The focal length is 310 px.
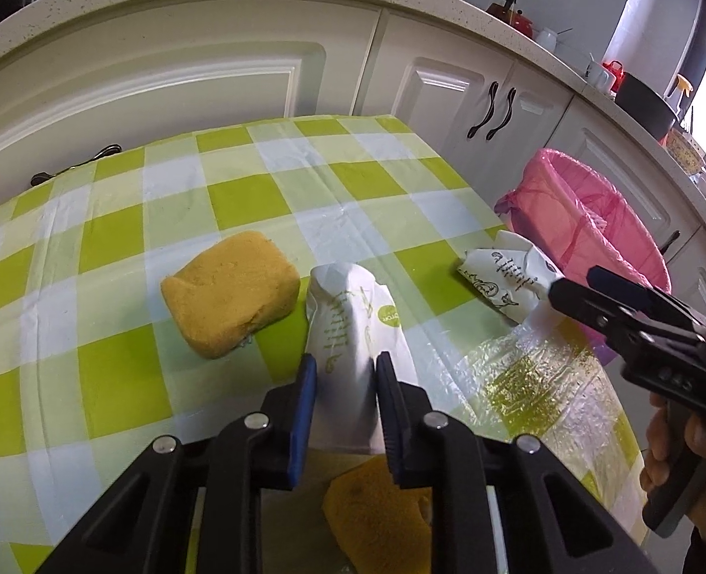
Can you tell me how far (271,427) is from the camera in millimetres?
74

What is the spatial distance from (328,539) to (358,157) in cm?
31.1

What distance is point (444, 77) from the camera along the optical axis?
1.245ft

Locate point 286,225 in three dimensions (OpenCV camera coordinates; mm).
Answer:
(-48, -45, 217)

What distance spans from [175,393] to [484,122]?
602 mm

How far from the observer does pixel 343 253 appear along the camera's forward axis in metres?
0.21

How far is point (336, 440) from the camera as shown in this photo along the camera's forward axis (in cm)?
10.9

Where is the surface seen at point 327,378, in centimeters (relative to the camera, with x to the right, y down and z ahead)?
(-1.0, 3.7, 12.0)

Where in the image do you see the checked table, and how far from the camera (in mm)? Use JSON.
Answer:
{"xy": [113, 357], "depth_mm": 132}

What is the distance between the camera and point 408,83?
1.196 feet

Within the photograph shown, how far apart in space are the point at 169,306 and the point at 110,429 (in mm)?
77

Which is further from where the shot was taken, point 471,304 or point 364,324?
point 471,304

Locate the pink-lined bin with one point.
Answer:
(598, 230)

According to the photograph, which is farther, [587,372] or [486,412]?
[587,372]

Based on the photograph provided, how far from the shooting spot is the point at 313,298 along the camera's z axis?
153 millimetres

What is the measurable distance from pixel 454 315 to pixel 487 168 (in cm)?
57.7

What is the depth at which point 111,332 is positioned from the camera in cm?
13.9

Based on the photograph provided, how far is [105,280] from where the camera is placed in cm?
15.6

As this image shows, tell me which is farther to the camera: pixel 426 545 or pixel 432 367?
pixel 432 367
